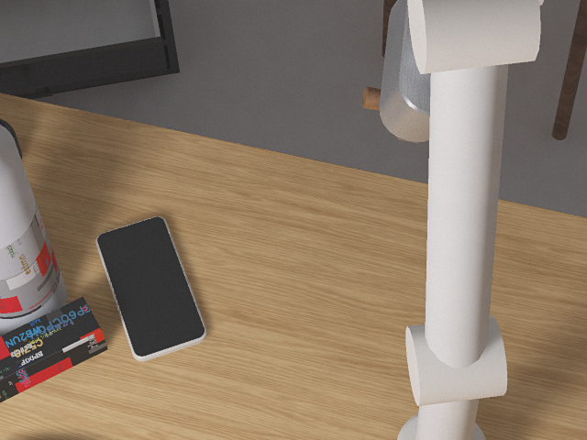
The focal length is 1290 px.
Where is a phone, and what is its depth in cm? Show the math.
Location: (150, 289)
Edge pixels: (115, 299), (186, 276)
Span in the image = √((186 − 115)² + (299 − 276)²) = 75 px
Physical span ≈ 7.3 cm
Distance from the camera = focal length × physical span ÷ span in the image = 1290 × 7.3 ÷ 75 = 125.6 cm
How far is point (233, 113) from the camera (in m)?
2.507
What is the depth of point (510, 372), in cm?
120.1
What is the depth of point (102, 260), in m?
1.278
